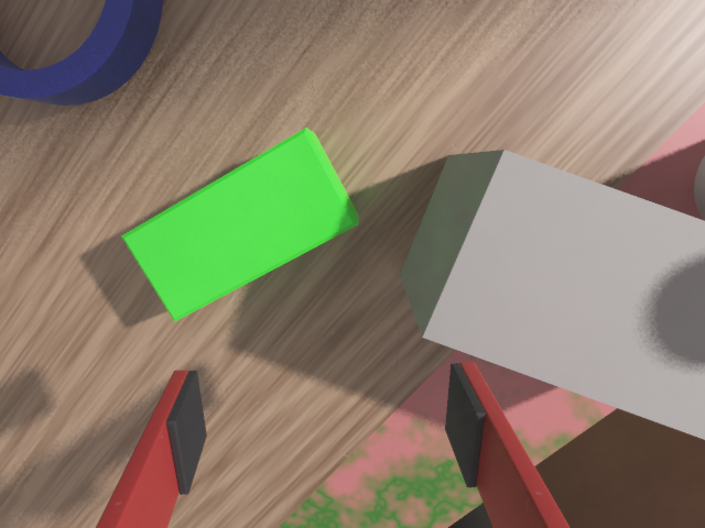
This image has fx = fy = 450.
[request] camera to the block at pixel (242, 224) distance pls
[reply] 16.9 cm
[request] What depth does the camera see pixel (530, 410) at?
[reply] 22.6 cm
[request] Give me the range from the camera to pixel (354, 398).
[reply] 22.4 cm
[request] What's the straight distance from pixel (655, 298) over to the block at pixel (242, 224)?
[reply] 13.2 cm
[request] Estimate how far pixel (530, 410) lies from pixel (641, 312) in the physical scene.
[reply] 10.8 cm
